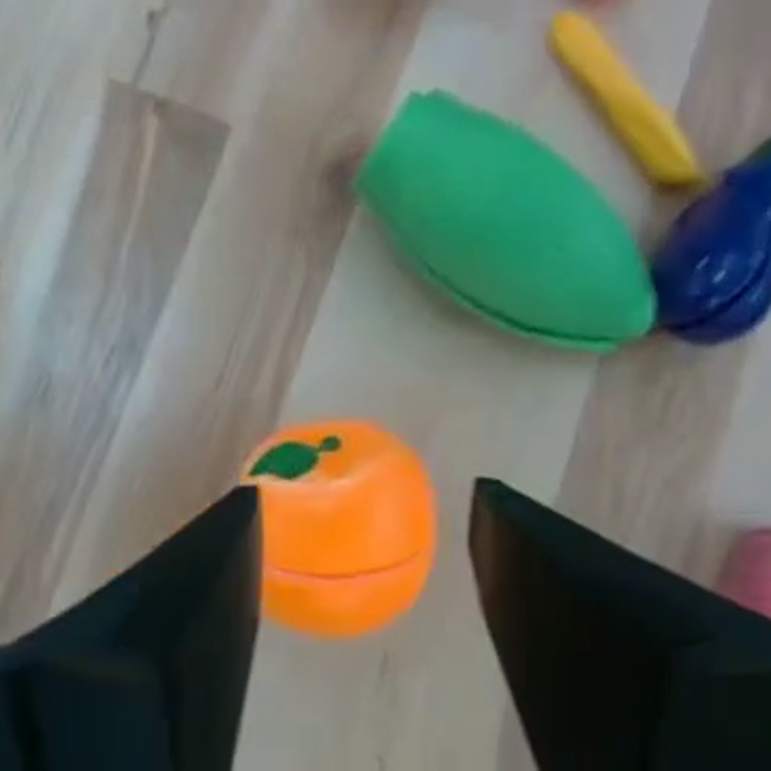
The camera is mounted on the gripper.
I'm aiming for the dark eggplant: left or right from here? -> Horizontally, the dark eggplant is offset from the gripper to the right.
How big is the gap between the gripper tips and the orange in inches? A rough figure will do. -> Measured at the fingertips, my distance to the orange is 2 in.
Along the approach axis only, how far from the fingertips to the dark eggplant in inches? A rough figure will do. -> The dark eggplant lies ahead of the gripper tips, along the gripper axis, by 4 in.
